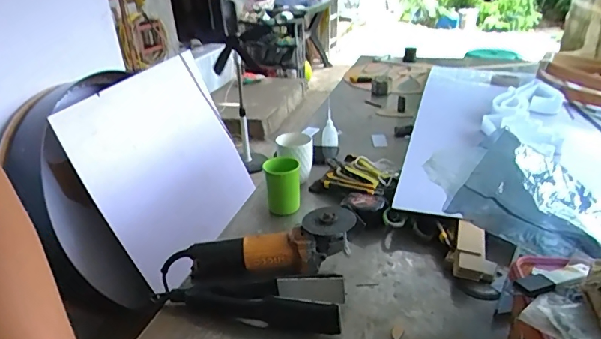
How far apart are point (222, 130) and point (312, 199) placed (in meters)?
1.091

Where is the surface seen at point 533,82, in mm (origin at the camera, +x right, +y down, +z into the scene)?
(721, -270, 1388)

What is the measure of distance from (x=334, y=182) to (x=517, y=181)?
41.6 cm

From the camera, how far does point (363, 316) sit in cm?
67.2

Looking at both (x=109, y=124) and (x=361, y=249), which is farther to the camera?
(x=109, y=124)

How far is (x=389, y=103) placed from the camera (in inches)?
57.27

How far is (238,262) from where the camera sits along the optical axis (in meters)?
0.734

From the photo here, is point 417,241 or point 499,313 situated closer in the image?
point 499,313

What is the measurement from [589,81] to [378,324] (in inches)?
43.49

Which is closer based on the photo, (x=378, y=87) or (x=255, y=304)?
(x=255, y=304)

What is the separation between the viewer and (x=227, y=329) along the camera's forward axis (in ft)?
2.178

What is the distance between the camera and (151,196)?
1.593m

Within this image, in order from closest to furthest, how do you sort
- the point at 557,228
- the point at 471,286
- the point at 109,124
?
the point at 557,228
the point at 471,286
the point at 109,124

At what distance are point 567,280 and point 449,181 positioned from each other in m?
0.230

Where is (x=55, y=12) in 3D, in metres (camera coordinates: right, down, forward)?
(-0.878, -0.562, 1.604)

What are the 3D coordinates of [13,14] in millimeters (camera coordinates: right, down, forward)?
(-1007, -542, 1571)

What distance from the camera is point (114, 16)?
175.2cm

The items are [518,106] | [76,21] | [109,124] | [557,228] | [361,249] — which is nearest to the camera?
[557,228]

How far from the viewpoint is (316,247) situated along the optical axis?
2.371 ft

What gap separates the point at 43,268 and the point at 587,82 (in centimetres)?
148.1

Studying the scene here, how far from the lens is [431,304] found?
0.688m

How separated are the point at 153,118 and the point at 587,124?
1415 mm

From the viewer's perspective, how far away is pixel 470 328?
0.645 metres
